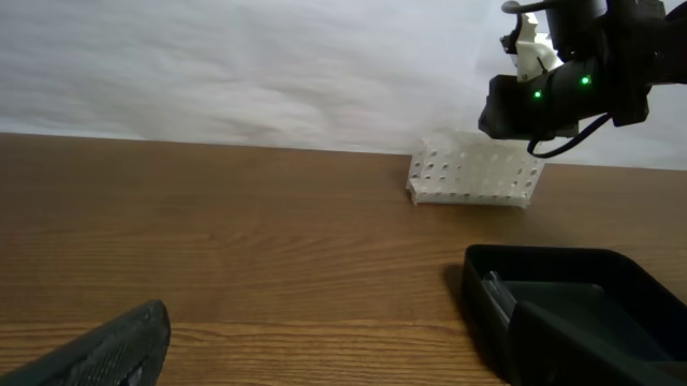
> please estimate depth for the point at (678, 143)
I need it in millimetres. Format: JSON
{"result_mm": 698}
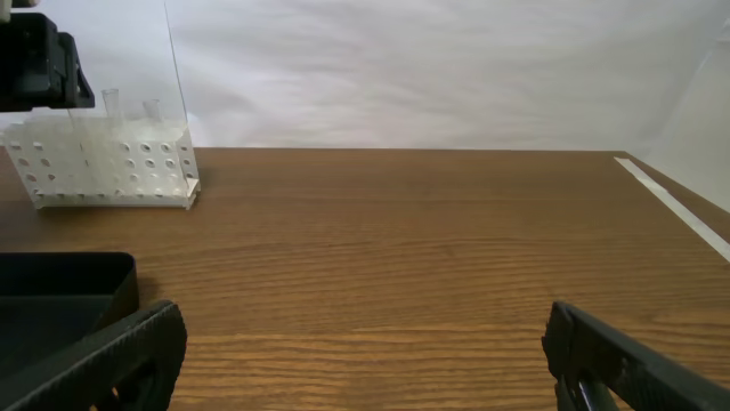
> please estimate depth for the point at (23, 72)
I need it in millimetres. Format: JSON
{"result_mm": 287}
